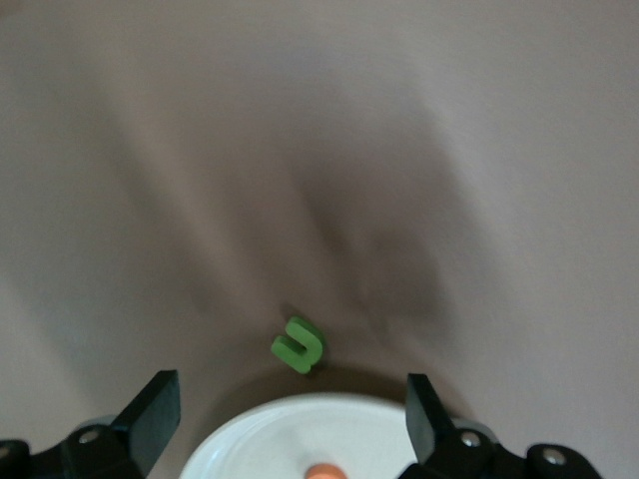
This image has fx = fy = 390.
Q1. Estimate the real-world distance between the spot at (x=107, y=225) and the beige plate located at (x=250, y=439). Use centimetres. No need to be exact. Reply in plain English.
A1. 14 cm

